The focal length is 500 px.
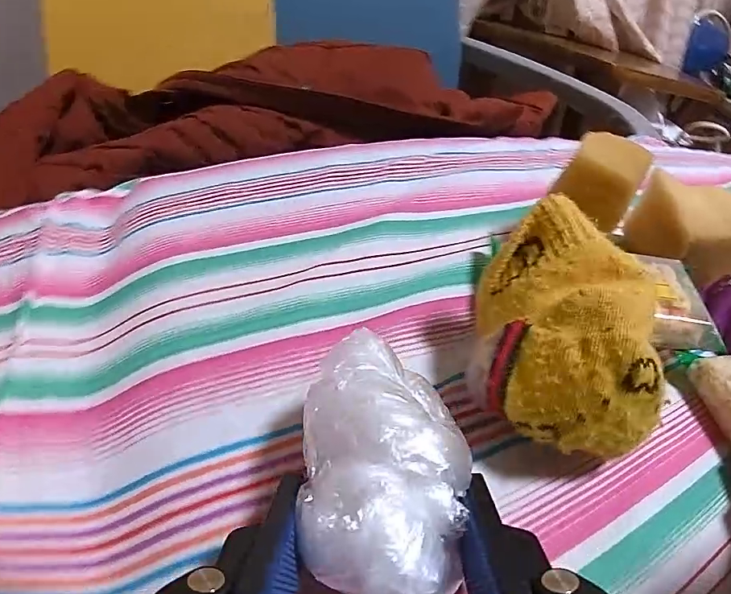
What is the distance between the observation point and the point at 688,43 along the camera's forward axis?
132.5 cm

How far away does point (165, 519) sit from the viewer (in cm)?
11.7

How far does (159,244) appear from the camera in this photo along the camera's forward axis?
0.730 ft

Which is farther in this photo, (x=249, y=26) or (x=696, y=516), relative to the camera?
(x=249, y=26)

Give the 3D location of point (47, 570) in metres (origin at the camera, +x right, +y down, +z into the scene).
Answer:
(-0.088, 0.071, 0.099)

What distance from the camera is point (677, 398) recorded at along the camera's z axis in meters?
0.164

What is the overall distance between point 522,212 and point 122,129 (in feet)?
1.179

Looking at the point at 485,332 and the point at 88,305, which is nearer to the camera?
the point at 485,332

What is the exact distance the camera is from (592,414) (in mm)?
116

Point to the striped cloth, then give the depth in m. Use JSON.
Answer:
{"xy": [71, 316], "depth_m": 0.183}

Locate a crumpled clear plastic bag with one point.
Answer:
[377,437]

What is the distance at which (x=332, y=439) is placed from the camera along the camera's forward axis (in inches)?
4.42

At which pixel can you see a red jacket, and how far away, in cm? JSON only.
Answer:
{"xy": [232, 115], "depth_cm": 39.4}

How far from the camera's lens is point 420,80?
461 mm

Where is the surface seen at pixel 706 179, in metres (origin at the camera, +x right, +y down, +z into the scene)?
(0.323, -0.124, 0.384)

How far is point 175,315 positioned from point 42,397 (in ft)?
0.200

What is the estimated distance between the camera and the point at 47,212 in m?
0.245

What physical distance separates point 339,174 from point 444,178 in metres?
0.064

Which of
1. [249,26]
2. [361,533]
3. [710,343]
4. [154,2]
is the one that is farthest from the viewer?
[249,26]

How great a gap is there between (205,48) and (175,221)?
0.600 metres
